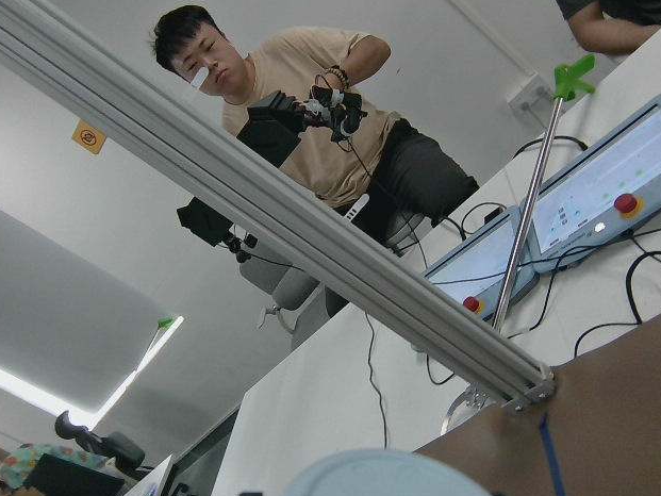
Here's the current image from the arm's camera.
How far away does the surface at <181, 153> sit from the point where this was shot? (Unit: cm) Roughly 44 cm.
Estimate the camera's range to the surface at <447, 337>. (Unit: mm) Roughly 526 mm.
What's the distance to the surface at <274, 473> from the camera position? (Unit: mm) Roughly 1234 mm.
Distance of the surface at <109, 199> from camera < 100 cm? No.
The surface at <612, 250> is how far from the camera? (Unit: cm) Roughly 74 cm.
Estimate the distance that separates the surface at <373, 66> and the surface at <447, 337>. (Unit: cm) Roughly 104 cm.
